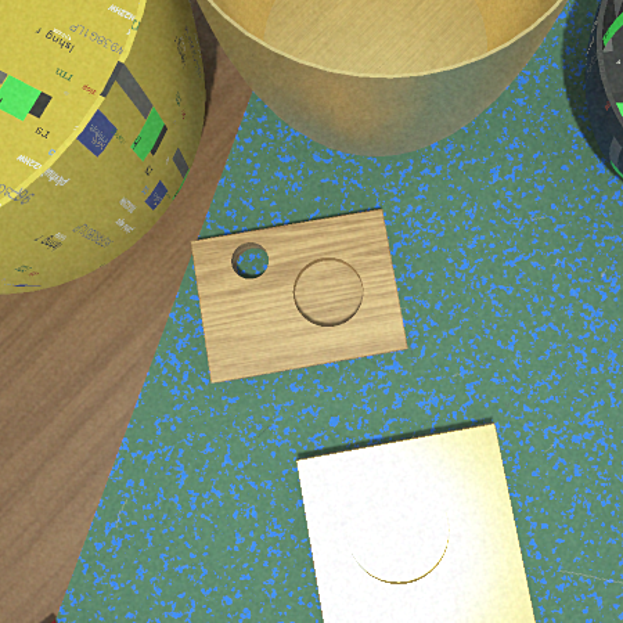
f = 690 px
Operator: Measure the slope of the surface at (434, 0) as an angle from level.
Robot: 0°
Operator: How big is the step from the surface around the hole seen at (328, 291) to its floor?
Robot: 0.9 centimeters
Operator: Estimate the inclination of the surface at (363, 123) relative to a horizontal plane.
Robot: 87°
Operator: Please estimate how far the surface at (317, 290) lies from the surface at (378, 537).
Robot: 11.2 centimeters
